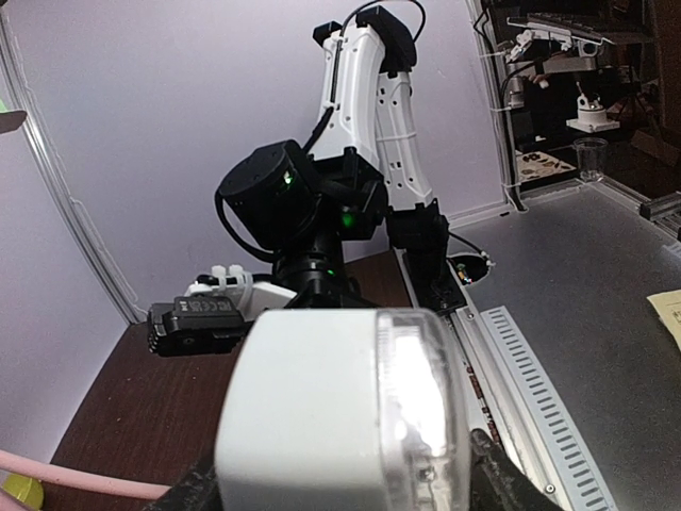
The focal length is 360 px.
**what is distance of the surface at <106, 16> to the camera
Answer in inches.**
I'd estimate 20.2 inches.

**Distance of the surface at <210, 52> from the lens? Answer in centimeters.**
Looks like 58.5 centimeters.

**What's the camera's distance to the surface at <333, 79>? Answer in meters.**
Somewhere near 0.345 meters.

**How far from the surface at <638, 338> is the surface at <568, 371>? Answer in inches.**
Somewhere around 4.5 inches.

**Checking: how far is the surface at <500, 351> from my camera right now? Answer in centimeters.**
Depth: 42.4 centimeters.

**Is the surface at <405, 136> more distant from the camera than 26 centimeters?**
Yes.

